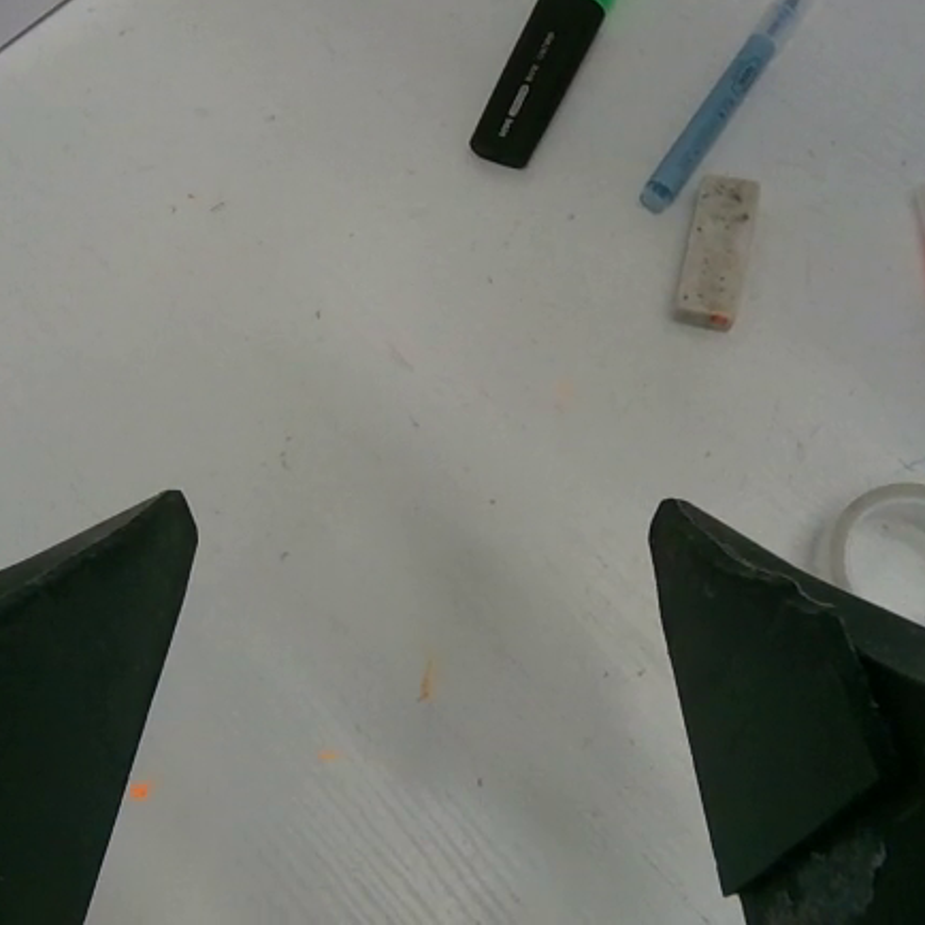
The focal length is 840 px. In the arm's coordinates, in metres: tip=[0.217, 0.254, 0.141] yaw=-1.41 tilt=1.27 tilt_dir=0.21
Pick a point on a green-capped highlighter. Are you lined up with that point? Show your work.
Green-capped highlighter: pixel (550, 47)
Spot straight below the gripper: (489, 624)
Offset right in the picture ≈ 0.026 m
Offset up in the picture ≈ 0.213 m
Picture right, in the arm's axes = (cos(yaw), sin(yaw)) = (cos(-1.41), sin(-1.41)) = (0.160, -0.987)
Picture up, in the arm's axes = (-sin(yaw), cos(yaw)) = (0.987, 0.160)
Move = offset right × picture right + offset up × picture up = 0.026 × (0.160, -0.987) + 0.213 × (0.987, 0.160) = (0.214, 0.008) m
New position = tip + move = (0.217, 0.254) + (0.214, 0.008) = (0.431, 0.262) m
Distance to move = √(0.214² + 0.008²) = 0.214 m
Lined up (within 0.02 m)? 0.214 ≥ 0.02, so no
